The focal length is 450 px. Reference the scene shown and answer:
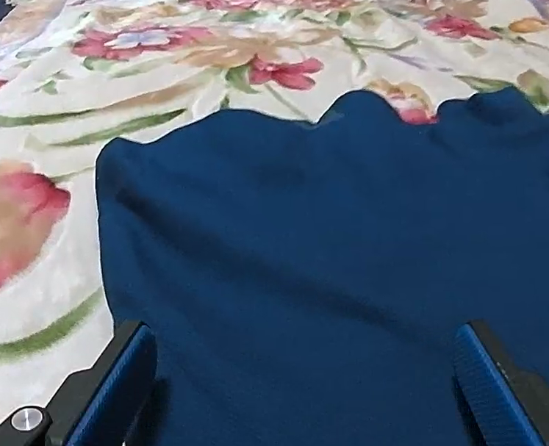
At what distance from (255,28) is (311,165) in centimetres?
45.7

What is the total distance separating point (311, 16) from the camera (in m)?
0.673

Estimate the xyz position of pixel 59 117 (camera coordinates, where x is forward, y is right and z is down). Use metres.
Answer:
(0.378, -0.198, -0.095)

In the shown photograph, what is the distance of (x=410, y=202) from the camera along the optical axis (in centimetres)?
22.7

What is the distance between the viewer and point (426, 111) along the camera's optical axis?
15.70 inches

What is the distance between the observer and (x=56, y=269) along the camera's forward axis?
0.748ft

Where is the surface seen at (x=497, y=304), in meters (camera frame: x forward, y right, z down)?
(0.171, 0.092, 0.034)

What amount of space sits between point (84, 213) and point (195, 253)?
110mm

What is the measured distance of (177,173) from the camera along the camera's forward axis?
247mm

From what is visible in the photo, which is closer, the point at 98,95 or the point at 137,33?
the point at 98,95

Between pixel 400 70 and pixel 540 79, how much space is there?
0.620ft

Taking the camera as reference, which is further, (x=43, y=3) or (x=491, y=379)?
(x=43, y=3)

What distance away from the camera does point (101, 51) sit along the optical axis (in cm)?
53.3

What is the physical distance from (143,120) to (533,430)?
364mm

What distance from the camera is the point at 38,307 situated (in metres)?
0.206

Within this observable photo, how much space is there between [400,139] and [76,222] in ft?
0.688

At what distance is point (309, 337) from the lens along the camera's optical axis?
0.525ft

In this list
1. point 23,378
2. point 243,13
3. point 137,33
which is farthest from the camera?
point 243,13

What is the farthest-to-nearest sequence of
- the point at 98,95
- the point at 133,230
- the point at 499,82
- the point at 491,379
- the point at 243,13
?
the point at 243,13
the point at 499,82
the point at 98,95
the point at 133,230
the point at 491,379

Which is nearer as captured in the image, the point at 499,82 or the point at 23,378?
the point at 23,378

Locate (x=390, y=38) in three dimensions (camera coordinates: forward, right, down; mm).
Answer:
(586, 160, -258)

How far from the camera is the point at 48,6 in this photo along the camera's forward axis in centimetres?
88.5

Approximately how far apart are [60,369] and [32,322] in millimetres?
36
